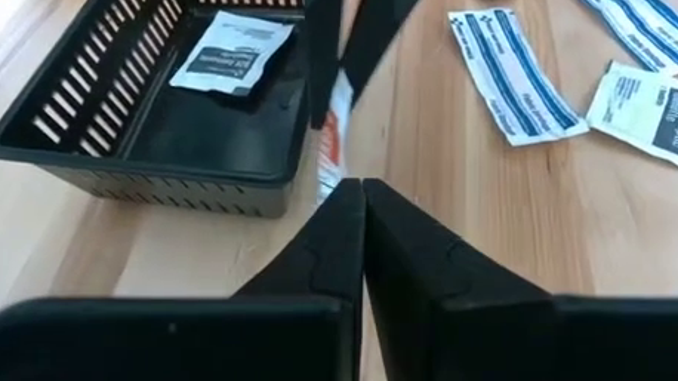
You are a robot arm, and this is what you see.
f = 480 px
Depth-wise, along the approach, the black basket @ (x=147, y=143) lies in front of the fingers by 12cm.
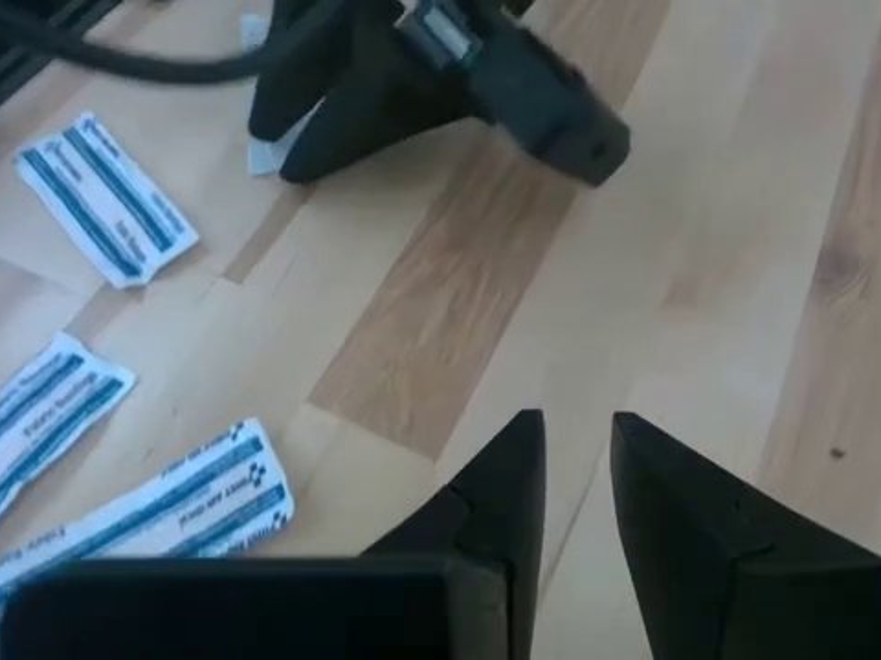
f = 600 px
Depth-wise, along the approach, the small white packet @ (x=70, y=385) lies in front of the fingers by 7cm.
